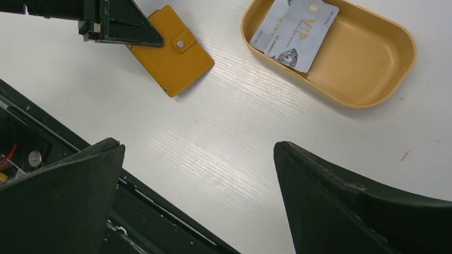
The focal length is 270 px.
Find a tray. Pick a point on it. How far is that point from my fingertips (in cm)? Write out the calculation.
Where the fingertips would meet: pixel (197, 145), depth ≈ 14.9 cm
Tray: pixel (365, 58), depth ≈ 32.2 cm
Ahead = object depth - fingertip depth = 32.2 - 14.9 = 17.3 cm
Right of the fingertips ≈ 20.2 cm
Down from the fingertips ≈ -8.4 cm
Distance = √(ahead² + right² + down²) = √(17.3² + 20.2² + (-8.4)²) = 27.9 cm
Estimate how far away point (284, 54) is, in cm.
32.6
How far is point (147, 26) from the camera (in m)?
0.345
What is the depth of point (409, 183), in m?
0.303
